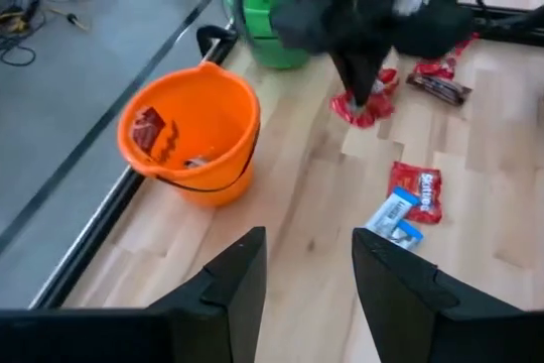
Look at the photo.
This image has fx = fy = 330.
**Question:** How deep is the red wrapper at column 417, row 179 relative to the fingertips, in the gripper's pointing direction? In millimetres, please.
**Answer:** about 330 millimetres

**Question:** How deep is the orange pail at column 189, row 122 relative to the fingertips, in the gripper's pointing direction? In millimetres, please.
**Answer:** about 375 millimetres

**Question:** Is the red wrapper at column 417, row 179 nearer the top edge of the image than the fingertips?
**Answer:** yes

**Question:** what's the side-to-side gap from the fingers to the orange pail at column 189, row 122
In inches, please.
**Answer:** left by 5.6 inches

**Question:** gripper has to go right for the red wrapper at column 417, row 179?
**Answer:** yes

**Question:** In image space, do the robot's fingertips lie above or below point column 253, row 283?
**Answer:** above

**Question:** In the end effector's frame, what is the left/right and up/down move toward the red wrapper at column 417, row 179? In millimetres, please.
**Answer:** right by 177 millimetres, down by 92 millimetres

